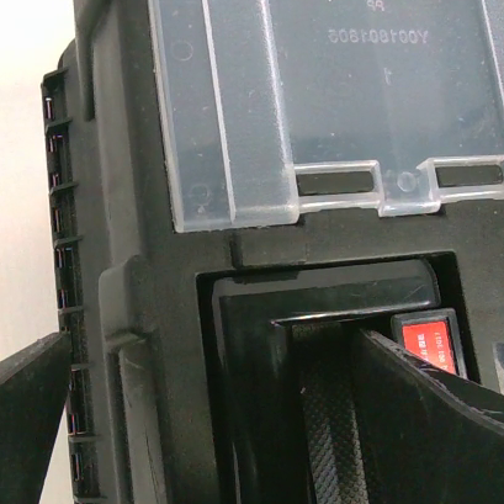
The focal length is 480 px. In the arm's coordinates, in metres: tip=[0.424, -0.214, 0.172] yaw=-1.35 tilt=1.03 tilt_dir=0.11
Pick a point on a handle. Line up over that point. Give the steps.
Handle: at (335, 482)
Spot straight below the gripper: (210, 345)
Offset right in the picture: about 0.031 m
Offset up in the picture: about -0.038 m
Picture right, in the arm's axes = (cos(yaw), sin(yaw)) = (cos(-1.35), sin(-1.35)) = (0.219, -0.976)
Picture up, in the arm's axes = (-sin(yaw), cos(yaw)) = (0.976, 0.219)
Move = offset right * picture right + offset up * picture up = 0.031 * (0.219, -0.976) + (-0.038) * (0.976, 0.219) = (-0.030, -0.039) m
Target = tip + move = (0.424, -0.214) + (-0.030, -0.039) = (0.394, -0.253) m
Distance to move = sqrt((-0.030)^2 + (-0.039)^2) = 0.049 m
Lined up before moving (within 0.02 m)? 0.049 >= 0.02, so no
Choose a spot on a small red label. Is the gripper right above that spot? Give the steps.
Small red label: at (428, 340)
Spot straight below the gripper: (210, 345)
Offset right in the picture: about 0.060 m
Offset up in the picture: about 0.001 m
Picture right, in the arm's axes = (cos(yaw), sin(yaw)) = (cos(-1.35), sin(-1.35)) = (0.219, -0.976)
Picture up, in the arm's axes = (-sin(yaw), cos(yaw)) = (0.976, 0.219)
Move = offset right * picture right + offset up * picture up = 0.060 * (0.219, -0.976) + 0.001 * (0.976, 0.219) = (0.014, -0.058) m
Target = tip + move = (0.424, -0.214) + (0.014, -0.058) = (0.438, -0.272) m
Distance to move = sqrt(0.014^2 + (-0.058)^2) = 0.060 m
Lined up (within 0.02 m)? 0.060 >= 0.02, so no
